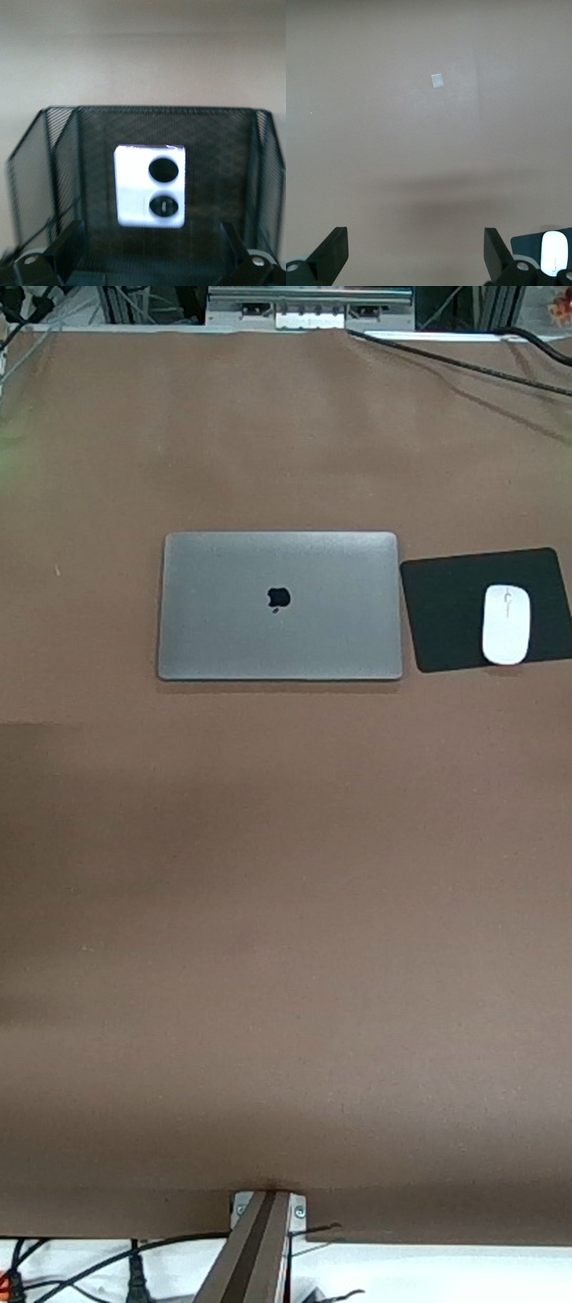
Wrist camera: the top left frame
Relative to where the jaws point in the wrist view, the basket at (268,178) is 0.6 inches up.
The lateral offset of the phone at (149,185) from the gripper fingertips is 0.5 inches left.
The scene depth at the phone at (149,185) is 12.0 inches.
Depth-wise, along the approach, the basket at (268,178) lies in front of the fingers by 3.0 inches.
To grasp the basket at (268,178), the jaws have to slide right.
